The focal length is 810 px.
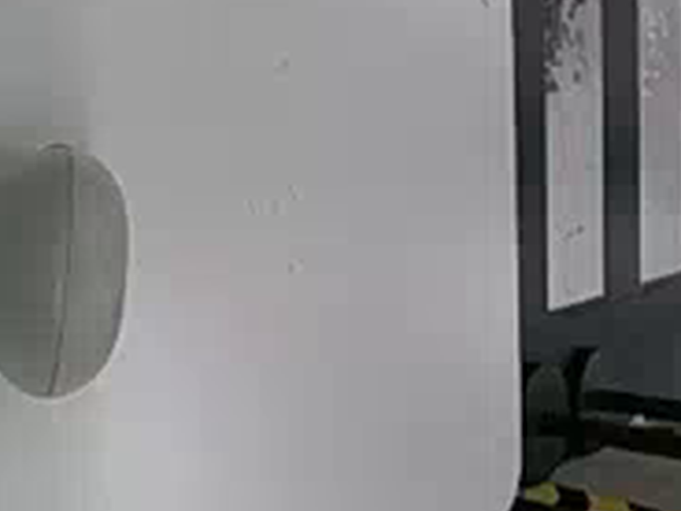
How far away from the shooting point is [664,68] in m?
3.065

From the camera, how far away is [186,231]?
30.7 cm

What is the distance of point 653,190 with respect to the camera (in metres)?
3.009

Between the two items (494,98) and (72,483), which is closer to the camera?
(72,483)

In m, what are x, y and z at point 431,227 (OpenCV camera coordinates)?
(0.047, -0.016, 0.442)

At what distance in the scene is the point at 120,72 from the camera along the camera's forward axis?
27.9cm

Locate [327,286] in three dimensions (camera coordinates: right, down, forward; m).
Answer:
(-0.007, 0.014, 0.376)

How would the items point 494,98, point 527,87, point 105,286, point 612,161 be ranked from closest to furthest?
point 105,286, point 494,98, point 527,87, point 612,161

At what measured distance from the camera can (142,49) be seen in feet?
0.939

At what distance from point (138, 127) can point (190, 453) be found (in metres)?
0.128

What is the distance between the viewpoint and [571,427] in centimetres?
218.4

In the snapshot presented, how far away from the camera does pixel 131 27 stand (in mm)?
282

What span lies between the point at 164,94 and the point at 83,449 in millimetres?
132

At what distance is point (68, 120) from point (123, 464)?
0.125 m

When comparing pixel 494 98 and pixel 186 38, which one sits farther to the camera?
pixel 494 98

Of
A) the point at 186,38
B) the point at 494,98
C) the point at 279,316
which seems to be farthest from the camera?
the point at 494,98

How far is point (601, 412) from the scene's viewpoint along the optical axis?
100.41 inches

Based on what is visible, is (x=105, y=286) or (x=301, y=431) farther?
(x=301, y=431)

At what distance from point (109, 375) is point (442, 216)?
226 millimetres

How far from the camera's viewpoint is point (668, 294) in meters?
3.172

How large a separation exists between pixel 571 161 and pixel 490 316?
2063 mm

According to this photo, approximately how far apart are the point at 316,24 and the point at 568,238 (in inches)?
86.40

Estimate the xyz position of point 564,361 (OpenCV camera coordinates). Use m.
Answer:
(0.644, 0.305, 2.451)
